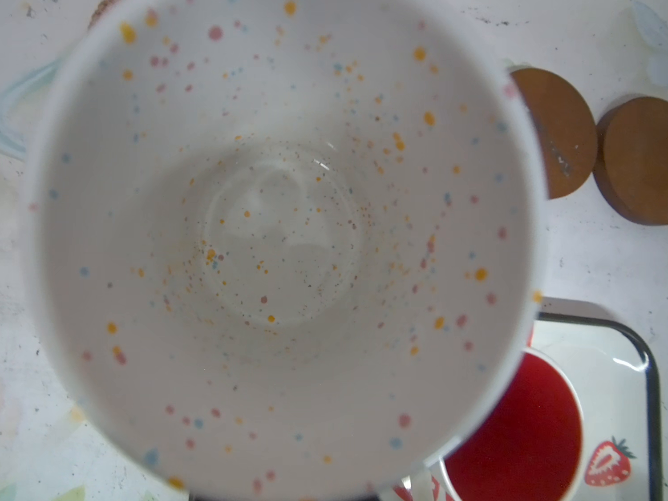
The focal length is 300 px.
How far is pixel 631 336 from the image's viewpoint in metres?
0.283

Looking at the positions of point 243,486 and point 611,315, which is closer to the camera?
point 243,486

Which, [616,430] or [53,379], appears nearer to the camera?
[53,379]

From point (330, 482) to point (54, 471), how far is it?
24.5 centimetres

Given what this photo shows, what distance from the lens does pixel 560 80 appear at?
296 millimetres

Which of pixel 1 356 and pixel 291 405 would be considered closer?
pixel 291 405

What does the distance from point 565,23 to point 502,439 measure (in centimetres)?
35.0

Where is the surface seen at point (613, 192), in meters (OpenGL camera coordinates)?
(0.241, 0.048, -0.304)

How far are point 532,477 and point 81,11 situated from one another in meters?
0.422

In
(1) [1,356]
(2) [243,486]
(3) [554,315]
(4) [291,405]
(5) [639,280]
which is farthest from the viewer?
(5) [639,280]

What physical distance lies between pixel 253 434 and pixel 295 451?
11mm

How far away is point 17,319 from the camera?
178mm

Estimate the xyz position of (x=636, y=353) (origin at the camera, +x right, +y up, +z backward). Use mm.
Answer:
(238, -76, -287)

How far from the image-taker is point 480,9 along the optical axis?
29.5 cm

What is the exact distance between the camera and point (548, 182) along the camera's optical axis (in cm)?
28.4

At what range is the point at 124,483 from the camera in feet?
0.627

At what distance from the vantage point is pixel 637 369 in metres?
0.291

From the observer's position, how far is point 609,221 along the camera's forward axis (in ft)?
1.021

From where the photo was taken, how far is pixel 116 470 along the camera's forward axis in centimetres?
19.0

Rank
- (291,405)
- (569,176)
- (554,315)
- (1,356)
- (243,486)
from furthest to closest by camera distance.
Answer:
(569,176)
(554,315)
(1,356)
(291,405)
(243,486)

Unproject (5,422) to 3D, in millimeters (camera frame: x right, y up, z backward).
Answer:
(-220, -109, -173)

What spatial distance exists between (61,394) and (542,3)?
1.682 feet

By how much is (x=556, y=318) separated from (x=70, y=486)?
37.2cm
